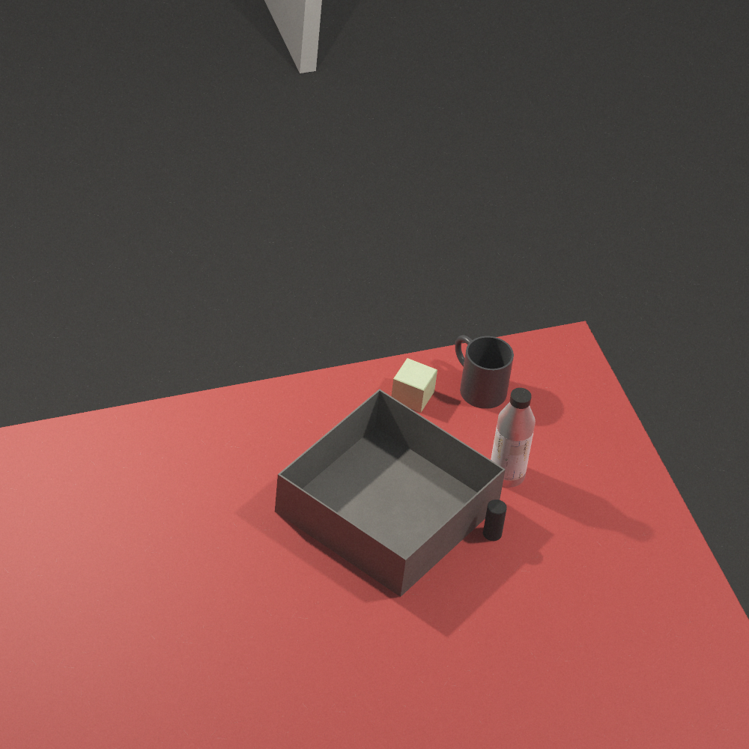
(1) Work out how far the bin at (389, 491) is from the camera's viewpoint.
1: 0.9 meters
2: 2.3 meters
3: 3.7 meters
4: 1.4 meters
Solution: 3
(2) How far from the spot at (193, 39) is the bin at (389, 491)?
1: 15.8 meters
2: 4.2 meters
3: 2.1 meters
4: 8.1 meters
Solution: 3
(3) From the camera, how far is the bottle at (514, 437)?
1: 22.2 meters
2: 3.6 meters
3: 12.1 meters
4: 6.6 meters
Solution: 2
